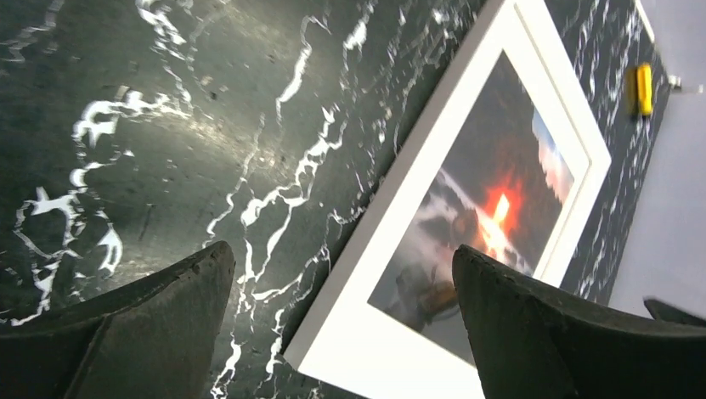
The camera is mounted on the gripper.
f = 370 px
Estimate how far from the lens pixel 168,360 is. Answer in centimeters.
It's 9.3 cm away.

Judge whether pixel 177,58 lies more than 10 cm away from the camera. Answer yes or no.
Yes.

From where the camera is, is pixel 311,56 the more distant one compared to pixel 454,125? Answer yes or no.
No.

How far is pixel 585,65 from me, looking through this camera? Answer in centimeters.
The camera is 52.7 cm from pixel 585,65.

